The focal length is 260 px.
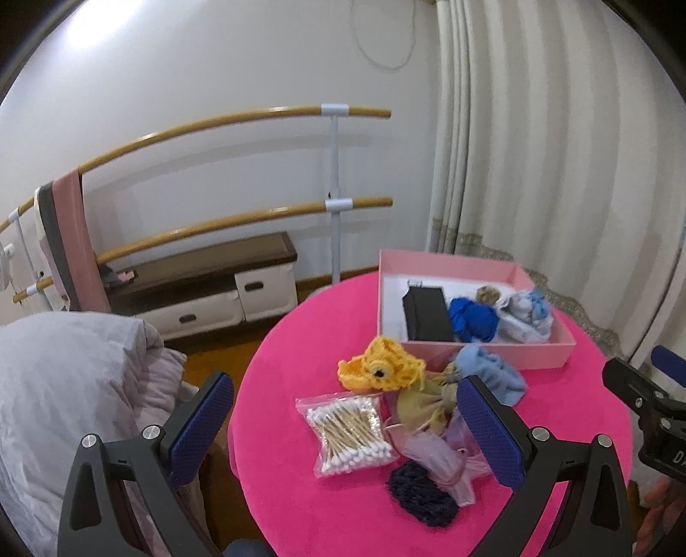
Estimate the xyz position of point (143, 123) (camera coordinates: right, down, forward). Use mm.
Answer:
(-1056, -921, 892)

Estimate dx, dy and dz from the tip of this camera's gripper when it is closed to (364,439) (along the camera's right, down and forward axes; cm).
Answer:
(2.0, 10.1, 10.4)

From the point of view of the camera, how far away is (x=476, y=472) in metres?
0.189

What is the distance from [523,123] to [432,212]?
945 millimetres

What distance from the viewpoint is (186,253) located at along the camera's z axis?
1351 millimetres

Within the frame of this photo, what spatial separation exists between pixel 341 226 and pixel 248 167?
70.1cm

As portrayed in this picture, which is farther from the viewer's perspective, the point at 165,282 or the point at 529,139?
the point at 165,282

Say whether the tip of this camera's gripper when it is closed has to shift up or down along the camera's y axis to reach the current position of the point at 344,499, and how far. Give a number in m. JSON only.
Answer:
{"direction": "down", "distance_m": 0.150}

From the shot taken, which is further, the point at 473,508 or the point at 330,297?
the point at 330,297

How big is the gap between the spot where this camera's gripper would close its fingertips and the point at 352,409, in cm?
15.6

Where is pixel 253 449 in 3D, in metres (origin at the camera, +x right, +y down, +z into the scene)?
(-0.095, 0.158, 0.240)

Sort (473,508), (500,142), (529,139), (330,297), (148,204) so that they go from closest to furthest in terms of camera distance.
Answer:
(473,508) → (330,297) → (529,139) → (500,142) → (148,204)

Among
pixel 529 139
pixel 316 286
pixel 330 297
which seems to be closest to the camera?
pixel 330 297

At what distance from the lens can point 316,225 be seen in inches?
63.68

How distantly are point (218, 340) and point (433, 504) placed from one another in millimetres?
1496

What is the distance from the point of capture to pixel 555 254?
3.046 feet

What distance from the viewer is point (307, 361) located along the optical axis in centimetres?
34.8

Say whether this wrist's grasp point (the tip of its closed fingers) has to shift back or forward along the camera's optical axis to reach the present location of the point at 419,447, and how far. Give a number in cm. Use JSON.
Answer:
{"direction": "forward", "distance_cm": 7.3}

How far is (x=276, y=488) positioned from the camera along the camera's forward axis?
205 mm

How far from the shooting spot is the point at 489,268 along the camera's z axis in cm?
50.1

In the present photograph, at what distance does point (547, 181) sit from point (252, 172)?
1.477 metres

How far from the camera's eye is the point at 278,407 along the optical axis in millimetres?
288

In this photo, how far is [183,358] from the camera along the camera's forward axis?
2.188ft

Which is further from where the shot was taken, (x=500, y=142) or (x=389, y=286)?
(x=500, y=142)

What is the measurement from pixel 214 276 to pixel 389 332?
1.086 m

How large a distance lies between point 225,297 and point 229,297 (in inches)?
0.71

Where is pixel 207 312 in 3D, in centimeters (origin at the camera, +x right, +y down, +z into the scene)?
(-71.2, 7.7, 128.1)
